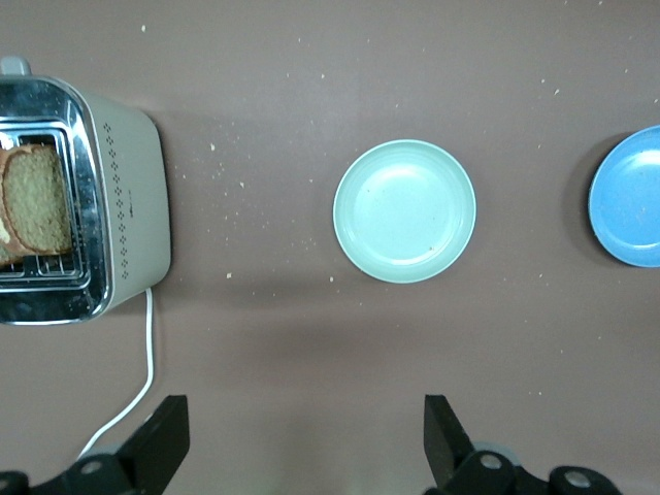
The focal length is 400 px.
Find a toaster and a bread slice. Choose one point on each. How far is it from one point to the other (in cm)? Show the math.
Toaster: pixel (106, 141), depth ≈ 40.9 cm
Bread slice: pixel (35, 227), depth ≈ 37.4 cm
Difference across the image ≈ 10.2 cm
Depth difference = 40.9 - 37.4 = 3.5 cm
Total distance = √(difference across the image² + depth difference²) = √(10.2² + 3.5²) = 10.8 cm
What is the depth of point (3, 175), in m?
0.34
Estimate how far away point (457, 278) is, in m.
0.59
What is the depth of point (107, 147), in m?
0.41
